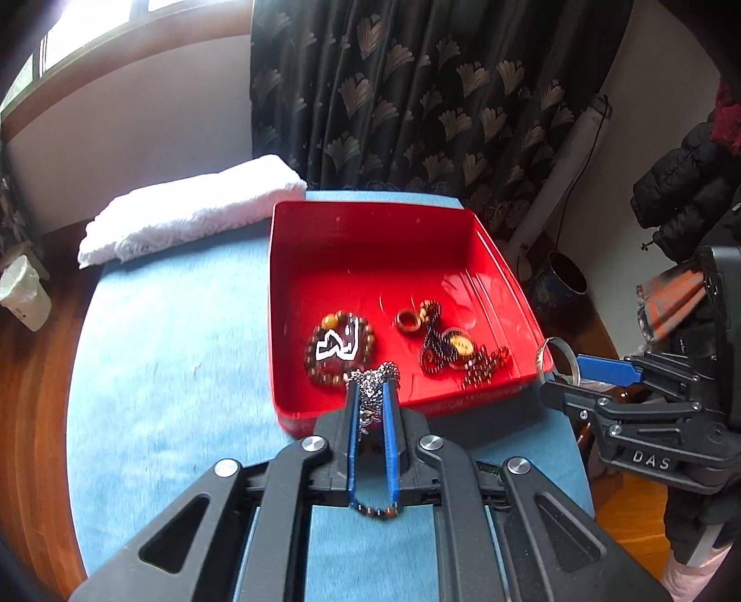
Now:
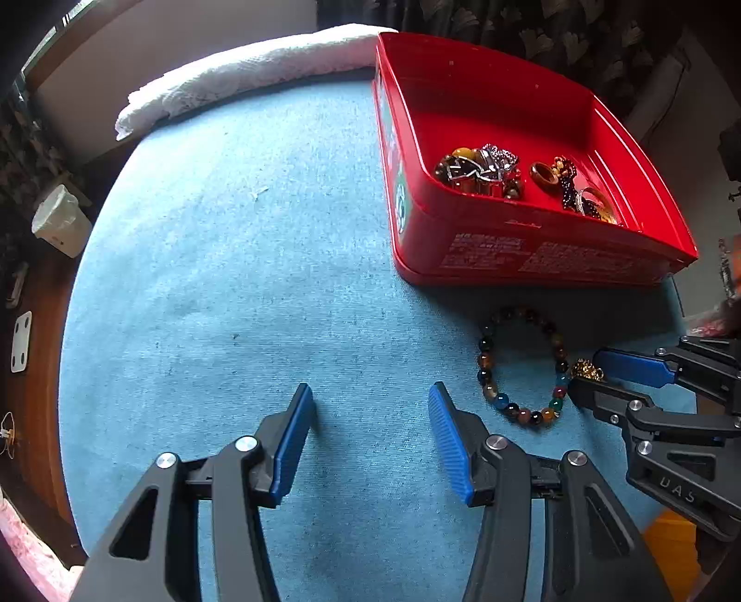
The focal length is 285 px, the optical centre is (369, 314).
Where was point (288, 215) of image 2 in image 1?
[215, 387]
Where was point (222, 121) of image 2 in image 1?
[163, 280]
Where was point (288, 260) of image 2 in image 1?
[218, 421]
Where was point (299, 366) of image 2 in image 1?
hidden
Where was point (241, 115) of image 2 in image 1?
[176, 277]
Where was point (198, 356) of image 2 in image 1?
[173, 477]
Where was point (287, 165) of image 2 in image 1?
[211, 342]
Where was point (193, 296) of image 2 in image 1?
[165, 439]
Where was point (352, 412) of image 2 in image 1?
hidden
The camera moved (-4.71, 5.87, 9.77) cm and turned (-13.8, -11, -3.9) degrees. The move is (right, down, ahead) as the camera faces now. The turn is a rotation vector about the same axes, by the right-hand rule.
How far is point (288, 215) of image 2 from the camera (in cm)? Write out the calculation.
Match in image 1: (215, 387)
Lens distortion: too large to triangulate
Estimated depth ~ 15.8 cm
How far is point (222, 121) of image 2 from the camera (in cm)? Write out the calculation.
Match in image 1: (163, 280)
Lens distortion: too large to triangulate
Estimated depth ~ 19.4 cm
